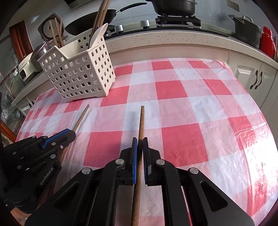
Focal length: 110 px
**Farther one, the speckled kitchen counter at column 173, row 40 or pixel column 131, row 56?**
pixel column 131, row 56

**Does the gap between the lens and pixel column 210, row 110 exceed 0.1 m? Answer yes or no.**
yes

